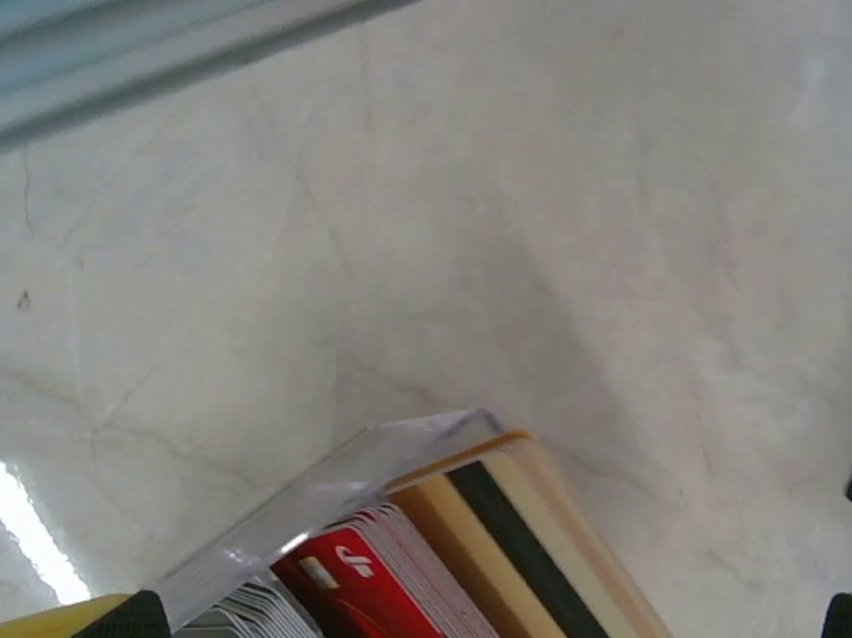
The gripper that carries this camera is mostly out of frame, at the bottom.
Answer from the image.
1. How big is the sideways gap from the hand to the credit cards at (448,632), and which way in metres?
Left 0.011 m
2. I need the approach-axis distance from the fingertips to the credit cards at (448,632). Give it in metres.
0.053 m
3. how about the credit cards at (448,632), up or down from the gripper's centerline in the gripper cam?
Down
